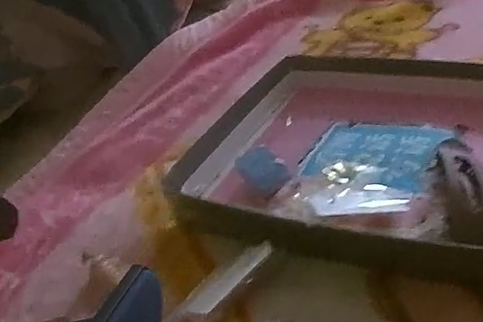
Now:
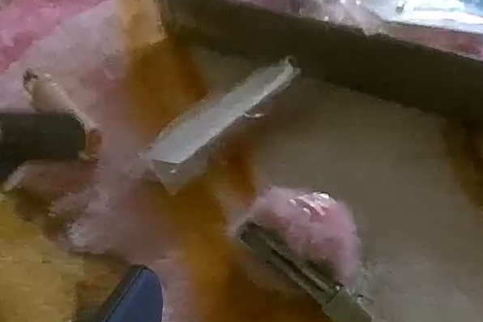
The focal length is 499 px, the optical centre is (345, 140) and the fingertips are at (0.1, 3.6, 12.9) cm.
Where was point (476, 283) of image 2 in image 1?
out of view
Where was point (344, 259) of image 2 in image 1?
out of view
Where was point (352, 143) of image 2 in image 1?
[309, 291]
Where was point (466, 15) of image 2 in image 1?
[377, 199]
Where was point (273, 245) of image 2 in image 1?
out of view
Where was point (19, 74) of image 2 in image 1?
[74, 252]
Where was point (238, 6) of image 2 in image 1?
[227, 208]
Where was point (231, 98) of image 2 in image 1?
[232, 270]
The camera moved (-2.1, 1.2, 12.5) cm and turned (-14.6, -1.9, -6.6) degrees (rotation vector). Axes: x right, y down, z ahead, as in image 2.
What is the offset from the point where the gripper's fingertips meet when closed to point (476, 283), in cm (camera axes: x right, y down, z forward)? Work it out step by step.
In image 1: out of view, so can't triangulate
Depth ~ 15.5 cm
Right of the camera ~ 4.3 cm
Down from the camera ~ 4.7 cm
From the fingertips = (right, down, depth) - fingertips = (4.3, 4.7, 15.5) - (0.1, 3.6, 12.9) = (4.2, 1.1, 2.6) cm
Is that point where the fingertips would close? no
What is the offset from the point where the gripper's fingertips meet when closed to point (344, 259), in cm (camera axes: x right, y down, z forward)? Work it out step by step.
In image 1: out of view, so can't triangulate
Depth ~ 14.2 cm
Right of the camera = (x - centre x) * depth / focal length = (344 - 345) * 14.2 / 499 = 0.0 cm
Down from the camera = (y - centre y) * depth / focal length = (259 - 140) * 14.2 / 499 = 3.4 cm
From the fingertips = (right, down, depth) - fingertips = (0.0, 3.4, 14.2) - (0.1, 3.6, 12.9) = (-0.1, -0.2, 1.3) cm
Is that point where the fingertips would close? maybe
